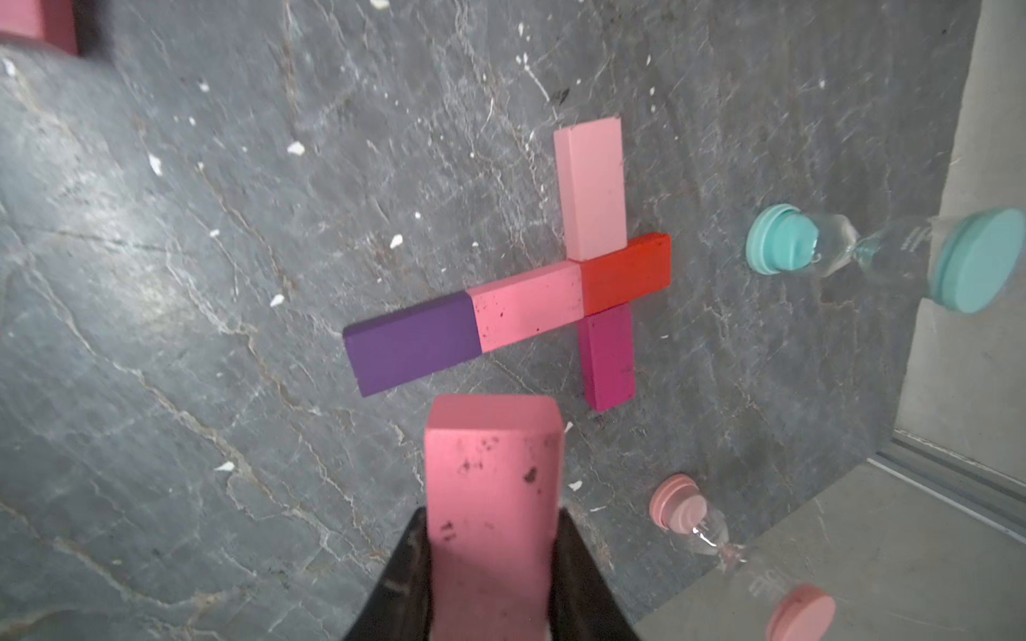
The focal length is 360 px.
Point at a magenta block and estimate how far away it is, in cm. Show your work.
Position in the image: (609, 356)
Opposite edges: (603, 312), (613, 407)
Size in the image = sqrt((613 - 603)^2 + (407 - 312)^2) = 96 px
Real size ≈ 5.8 cm
Distance = focal length * real size / size in the image = 360 * 5.8 / 96 = 21.8 cm
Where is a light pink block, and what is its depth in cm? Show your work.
Position in the image: (592, 194)
Opposite edges: (559, 193), (624, 186)
Size in the image = sqrt((624 - 559)^2 + (193 - 186)^2) = 65 px
Real size ≈ 3.3 cm
Distance = focal length * real size / size in the image = 360 * 3.3 / 65 = 18.3 cm
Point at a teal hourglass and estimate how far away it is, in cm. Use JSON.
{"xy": [884, 254], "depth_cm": 18.4}
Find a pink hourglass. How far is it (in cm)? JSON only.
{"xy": [738, 554], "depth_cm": 23.4}
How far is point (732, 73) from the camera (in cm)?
20.4
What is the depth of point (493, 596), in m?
0.079
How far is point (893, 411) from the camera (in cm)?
38.5
